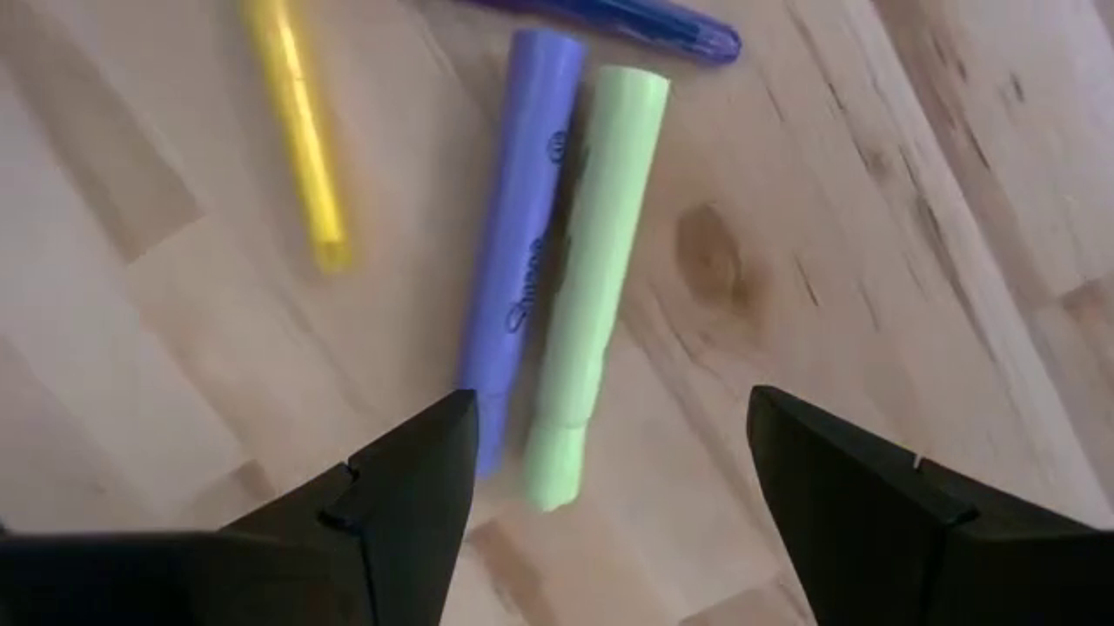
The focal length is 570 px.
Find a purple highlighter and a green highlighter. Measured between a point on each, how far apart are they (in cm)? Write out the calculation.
Purple highlighter: at (523, 244), depth: about 14.4 cm
Green highlighter: at (592, 279), depth: about 14.5 cm
Difference in the image plane: about 2.0 cm
Depth difference = 14.5 - 14.4 = 0.1 cm
Total distance = sqrt(difference in the image plane^2 + depth difference^2) = sqrt(2.0^2 + 0.1^2) = 2.0 cm
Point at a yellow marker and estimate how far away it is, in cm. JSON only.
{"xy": [296, 131], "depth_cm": 14.7}
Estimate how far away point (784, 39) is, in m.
0.142
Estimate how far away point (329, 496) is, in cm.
6.5
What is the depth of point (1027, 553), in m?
0.049
